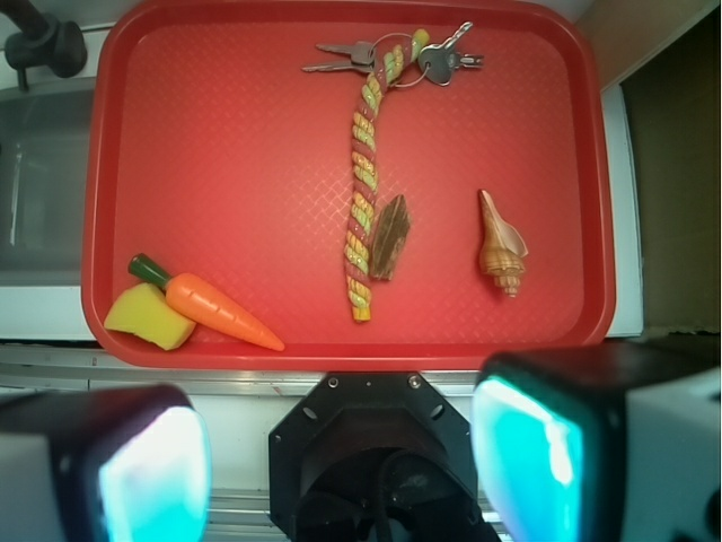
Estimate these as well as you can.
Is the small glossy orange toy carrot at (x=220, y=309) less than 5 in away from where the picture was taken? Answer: nope
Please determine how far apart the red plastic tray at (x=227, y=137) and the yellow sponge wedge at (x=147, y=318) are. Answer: 6.1 in
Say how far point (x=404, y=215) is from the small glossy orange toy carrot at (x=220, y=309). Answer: 6.1 in
